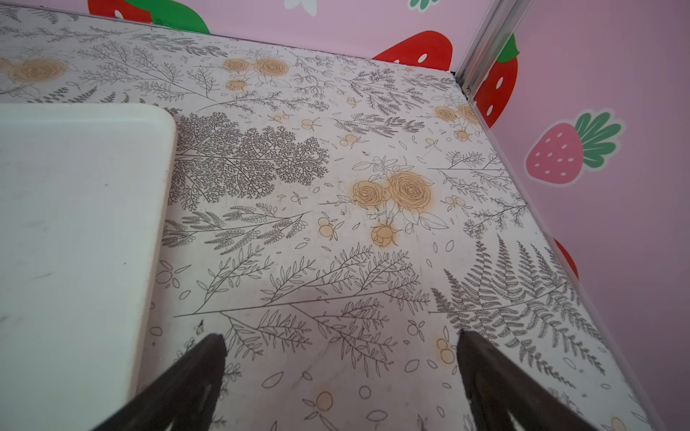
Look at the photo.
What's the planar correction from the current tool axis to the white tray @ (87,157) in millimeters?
195 millimeters left, 39 millimeters up.
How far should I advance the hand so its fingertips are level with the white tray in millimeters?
Around 118 millimeters.
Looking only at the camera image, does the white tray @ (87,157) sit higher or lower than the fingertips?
Higher.
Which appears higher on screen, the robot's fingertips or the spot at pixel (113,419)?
The robot's fingertips.
